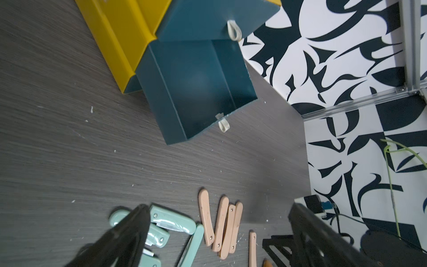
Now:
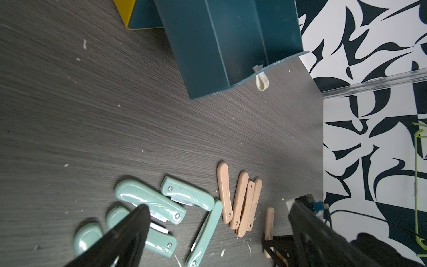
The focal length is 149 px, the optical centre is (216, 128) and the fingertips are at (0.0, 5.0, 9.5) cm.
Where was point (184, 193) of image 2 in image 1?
[167, 219]
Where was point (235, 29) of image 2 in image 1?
[203, 87]
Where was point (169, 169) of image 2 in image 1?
[155, 199]
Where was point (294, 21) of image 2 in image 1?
[247, 77]
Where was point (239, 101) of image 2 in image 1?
[217, 135]
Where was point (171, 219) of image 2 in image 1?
[156, 243]
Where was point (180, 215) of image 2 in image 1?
[164, 238]
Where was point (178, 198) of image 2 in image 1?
[163, 224]
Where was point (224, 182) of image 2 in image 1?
[205, 207]
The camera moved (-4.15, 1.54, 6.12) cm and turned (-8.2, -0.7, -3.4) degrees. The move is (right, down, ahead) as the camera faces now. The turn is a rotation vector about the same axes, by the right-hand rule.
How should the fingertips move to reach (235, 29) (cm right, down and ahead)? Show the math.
Match in image 1: (203, 87)
Lens distortion: small, but non-square pixels can throw off triangulation
Depth ≈ 20.9 cm
Right of the camera ≈ 2.6 cm
Down from the camera ≈ -13.1 cm
Offset = (right, down, depth) − fingertips = (2.6, -13.1, 20.9) − (0.0, 5.0, 9.5) = (2.6, -18.1, 11.4) cm
Between the fingers? no
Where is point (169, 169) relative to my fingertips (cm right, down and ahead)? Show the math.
Match in image 1: (155, 199)
Lens distortion: small
With the camera's turn undone = (155, 199) rotated by (8.2, 0.7, 3.4) degrees = (157, 171)
Disparity in x = 157 − 169 = -12 px
Pixels from centre = 157 − 216 = -59 px
Depth = (focal length × move right − pixels from centre × move ahead) ÷ disparity = (149 × (-4.15) − (-59) × 6.12) ÷ (-12) = (-618.35 − (-361.08)) ÷ (-12) = -257.27 ÷ (-12) = 21.4 cm
Right of the camera ≈ -6.9 cm
Down from the camera ≈ 5.5 cm
Offset = (right, down, depth) − fingertips = (-6.9, 5.5, 21.4) − (0.0, 5.0, 9.5) = (-6.9, 0.5, 11.9) cm
Between the fingers? no
